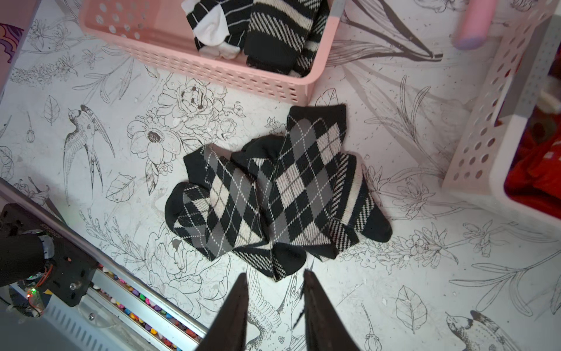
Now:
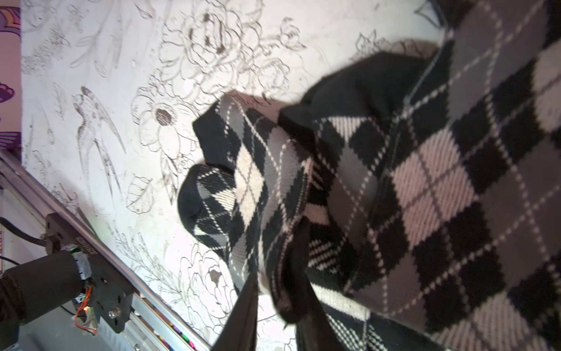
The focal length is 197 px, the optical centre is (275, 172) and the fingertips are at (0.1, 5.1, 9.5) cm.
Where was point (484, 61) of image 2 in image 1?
[301, 141]
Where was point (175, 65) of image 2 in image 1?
[168, 108]
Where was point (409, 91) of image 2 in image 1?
[280, 149]
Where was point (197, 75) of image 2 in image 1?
[183, 117]
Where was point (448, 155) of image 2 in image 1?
[295, 173]
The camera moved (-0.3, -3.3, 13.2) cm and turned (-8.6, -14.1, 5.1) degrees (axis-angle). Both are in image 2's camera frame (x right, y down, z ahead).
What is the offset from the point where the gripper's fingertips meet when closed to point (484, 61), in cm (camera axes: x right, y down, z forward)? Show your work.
Same point in image 1: (301, 141)
Lens distortion: small
Without the rotation = (301, 141) rotated by (8.6, 14.1, -5.1) degrees = (350, 102)
Shift in x = 350 - 484 = -134 px
Pixels from centre = 350 - 275 = 75 px
Depth = (focal length × move right - pixels from centre × move ahead) / shift = (197 × (-0.3) - 75 × 13.2) / (-134) = (-59.1 - 990) / (-134) = -1049.1 / (-134) = 7.8 cm
Right of the camera ≈ 8.4 cm
Down from the camera ≈ -4.1 cm
From the fingertips = (right, down, depth) - fingertips = (8.4, -4.1, 7.8) - (0.1, 5.1, 9.5) = (8.3, -9.2, -1.7) cm
Is that point where the fingertips would close? no
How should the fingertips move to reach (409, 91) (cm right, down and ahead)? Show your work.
Same point in image 1: (280, 149)
Lens distortion: small
Without the rotation = (280, 149) rotated by (8.6, 14.1, -5.1) degrees = (327, 114)
Shift in x = 327 - 409 = -82 px
Pixels from centre = 327 - 275 = 52 px
Depth = (focal length × move right - pixels from centre × move ahead) / shift = (197 × (-0.3) - 52 × 13.2) / (-82) = (-59.1 - 686.4) / (-82) = -745.5 / (-82) = 9.1 cm
Right of the camera ≈ 6.2 cm
Down from the camera ≈ -3.5 cm
From the fingertips = (right, down, depth) - fingertips = (6.2, -3.5, 9.1) - (0.1, 5.1, 9.5) = (6.1, -8.6, -0.4) cm
Is that point where the fingertips would close? no
